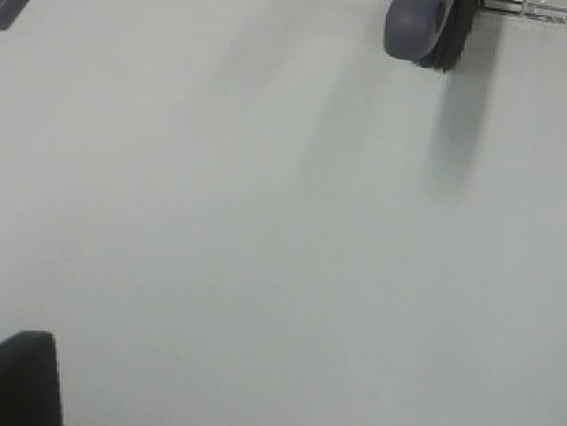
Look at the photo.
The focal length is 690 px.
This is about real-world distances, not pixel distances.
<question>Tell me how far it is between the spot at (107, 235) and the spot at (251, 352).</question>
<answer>I'd say 117 millimetres.</answer>
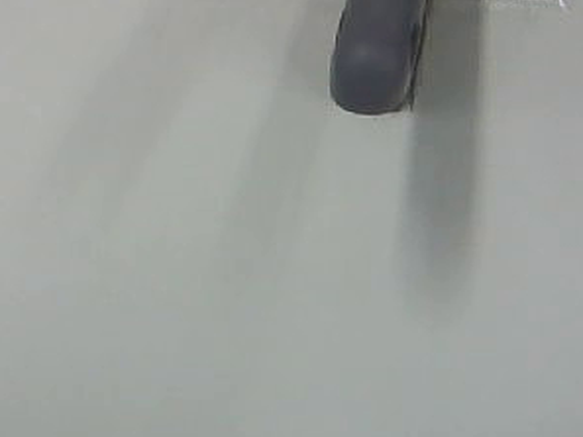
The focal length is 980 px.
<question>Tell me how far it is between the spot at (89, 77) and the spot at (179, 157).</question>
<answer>I'd say 79 millimetres.</answer>
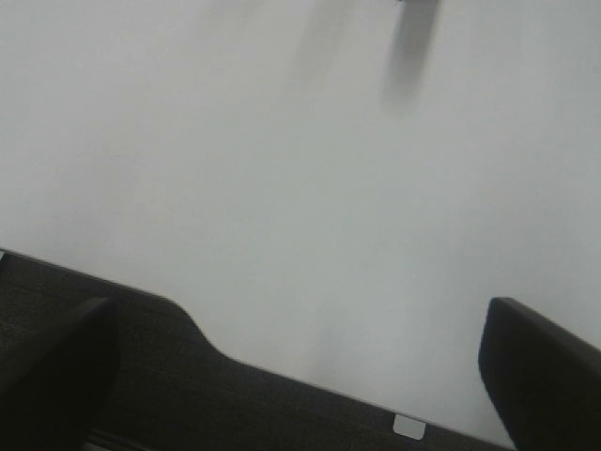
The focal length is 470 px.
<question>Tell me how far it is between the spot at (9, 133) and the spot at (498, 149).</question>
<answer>I'd say 376 millimetres.</answer>
